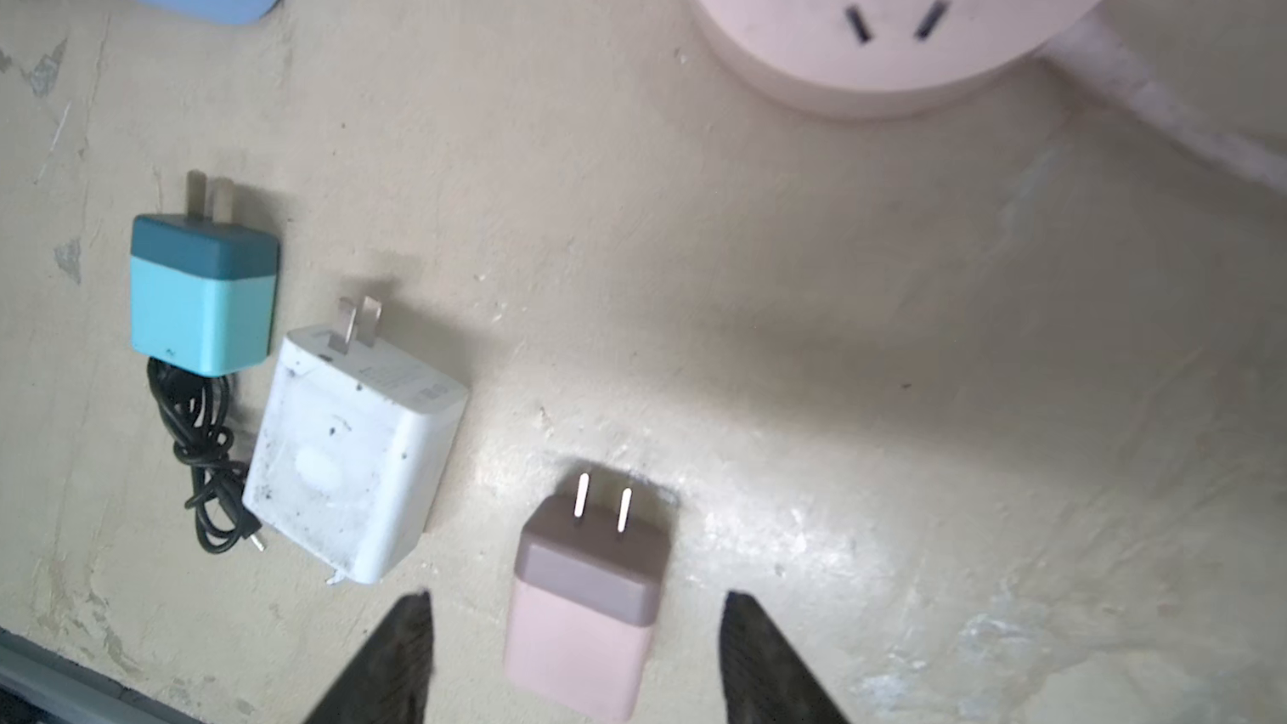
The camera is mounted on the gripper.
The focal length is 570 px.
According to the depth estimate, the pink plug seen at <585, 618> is 16 cm from the camera.
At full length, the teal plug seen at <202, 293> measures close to 7 cm.
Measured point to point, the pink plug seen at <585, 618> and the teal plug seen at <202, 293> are 15 cm apart.
